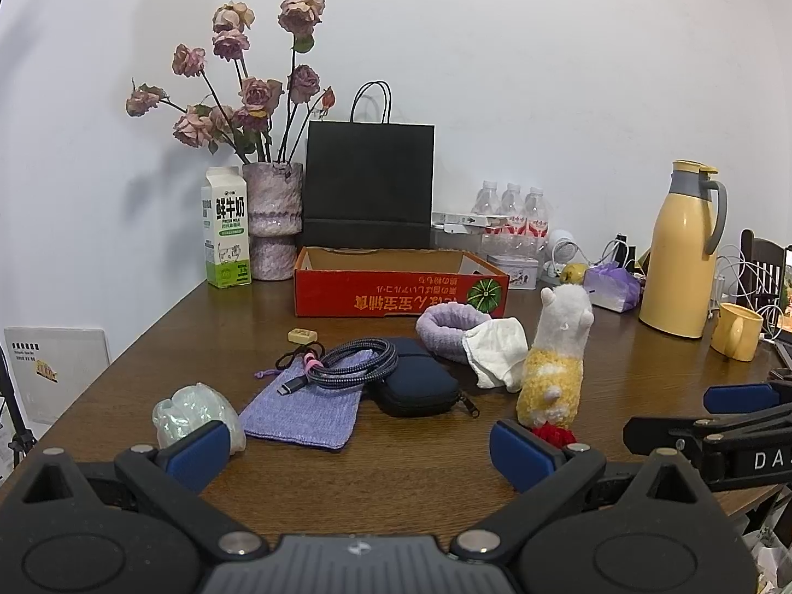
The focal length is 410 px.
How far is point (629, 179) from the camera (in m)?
0.879
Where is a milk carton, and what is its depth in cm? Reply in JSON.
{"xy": [224, 196], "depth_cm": 70.0}
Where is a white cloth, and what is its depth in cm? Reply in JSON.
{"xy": [497, 350], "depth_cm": 39.8}
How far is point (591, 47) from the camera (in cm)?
75.8
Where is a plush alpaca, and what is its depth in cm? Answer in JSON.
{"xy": [552, 369], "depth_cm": 31.4}
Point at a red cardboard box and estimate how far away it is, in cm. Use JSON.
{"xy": [336, 283], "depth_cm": 57.8}
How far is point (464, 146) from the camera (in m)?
0.846
